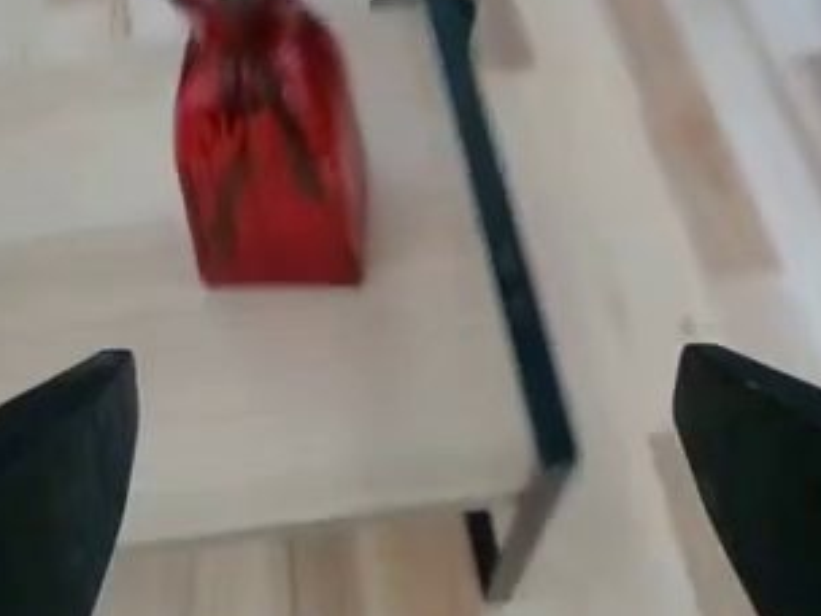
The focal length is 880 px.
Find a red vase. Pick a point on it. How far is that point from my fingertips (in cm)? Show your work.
Where the fingertips would meet: pixel (416, 388), depth ≈ 11.0 cm
Red vase: pixel (266, 131), depth ≈ 23.7 cm
Ahead = object depth - fingertip depth = 23.7 - 11.0 = 12.7 cm
Right of the fingertips ≈ -2.9 cm
Down from the fingertips ≈ -4.7 cm
Total distance = √(ahead² + right² + down²) = √(12.7² + (-2.9)² + (-4.7)²) = 13.8 cm
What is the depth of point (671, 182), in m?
0.466
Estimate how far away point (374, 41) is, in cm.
33.4
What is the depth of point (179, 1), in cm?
21.1
